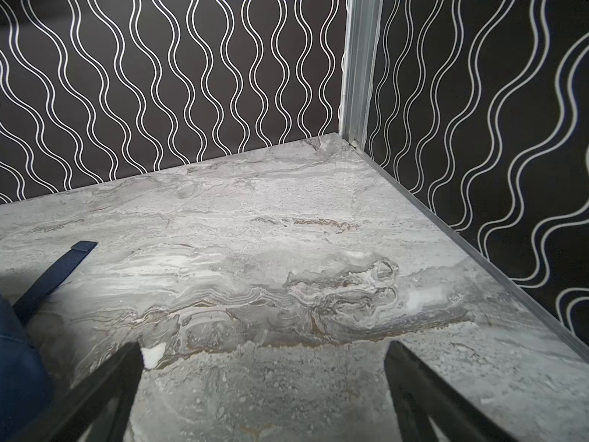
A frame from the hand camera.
Please compare the point at (84, 374) and the point at (142, 147) and say which is nearer to the camera.
a) the point at (84, 374) b) the point at (142, 147)
=> a
From where the camera stands, is the point at (0, 258) or the point at (82, 341) closer?
a) the point at (0, 258) b) the point at (82, 341)
=> b
Tell me how far into the scene the point at (487, 347) sits, measured from the camera.
a) 19.4cm b) 11.0cm
=> a
Let me check the distance from the point at (487, 347) to the point at (142, 147).
a) 223.6cm b) 108.4cm c) 52.6cm
=> c
which one closer to camera, the point at (252, 343) or the point at (451, 423)?
a) the point at (451, 423) b) the point at (252, 343)
=> a
What distance separates the point at (451, 423) from the point at (0, 258)?
a) 71.8cm b) 45.4cm
=> b
Please estimate how far the point at (84, 374) lies from the point at (82, 341).
a) 17.4cm b) 5.5cm c) 3.1cm d) 9.7cm
=> c
